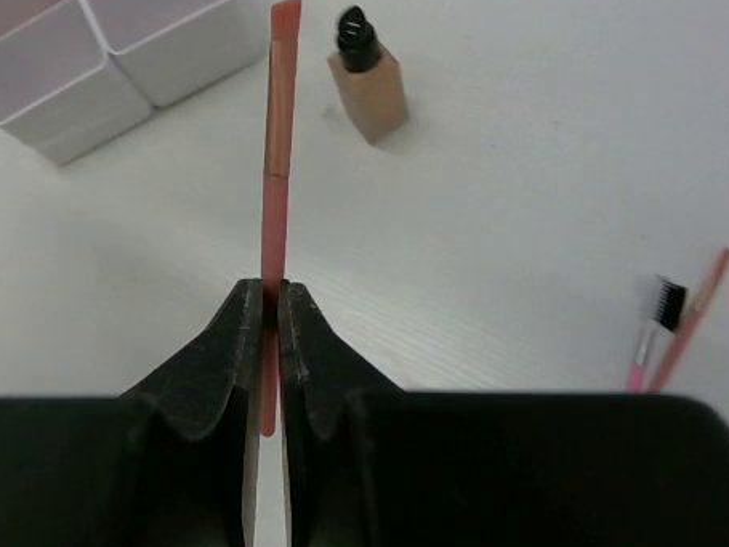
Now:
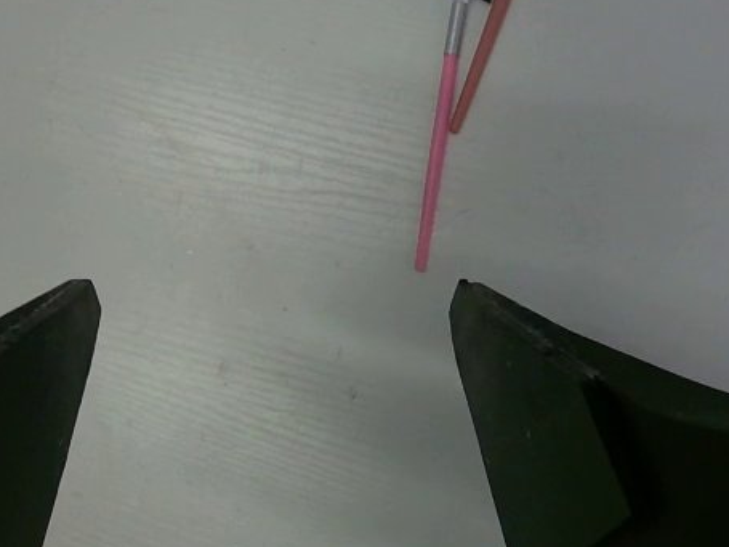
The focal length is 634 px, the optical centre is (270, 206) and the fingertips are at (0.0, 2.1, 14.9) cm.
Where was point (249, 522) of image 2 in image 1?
out of view
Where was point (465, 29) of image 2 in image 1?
[652, 348]
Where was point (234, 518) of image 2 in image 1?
out of view
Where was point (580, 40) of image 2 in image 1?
out of view
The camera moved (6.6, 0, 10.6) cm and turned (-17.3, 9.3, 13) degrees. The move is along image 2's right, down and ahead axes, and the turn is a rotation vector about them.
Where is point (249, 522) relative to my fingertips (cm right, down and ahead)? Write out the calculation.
Same point in image 1: out of view, so can't triangulate
Depth by eye ≈ 25.3 cm
Right of the camera = (x - centre x) · depth / focal length = (249 - 270) · 25.3 / 634 = -0.8 cm
Down from the camera = (y - centre y) · depth / focal length = (522 - 206) · 25.3 / 634 = 12.6 cm
Offset = (right, down, depth) - fingertips = (-0.8, 12.6, 25.3) - (0.0, 2.1, 14.9) = (-0.8, 10.5, 10.4) cm
Between the fingers? no
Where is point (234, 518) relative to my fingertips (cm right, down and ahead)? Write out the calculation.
Same point in image 1: out of view, so can't triangulate
Depth by eye ≈ 25.4 cm
Right of the camera = (x - centre x) · depth / focal length = (234 - 270) · 25.4 / 634 = -1.4 cm
Down from the camera = (y - centre y) · depth / focal length = (518 - 206) · 25.4 / 634 = 12.5 cm
Offset = (right, down, depth) - fingertips = (-1.4, 12.5, 25.4) - (0.0, 2.1, 14.9) = (-1.4, 10.4, 10.5) cm
Between the fingers? no
